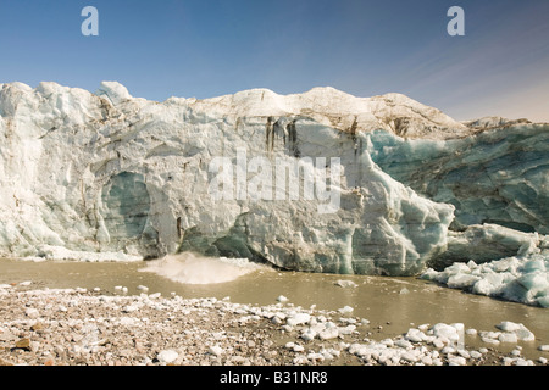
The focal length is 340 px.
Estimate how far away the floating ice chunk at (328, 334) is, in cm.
523.8
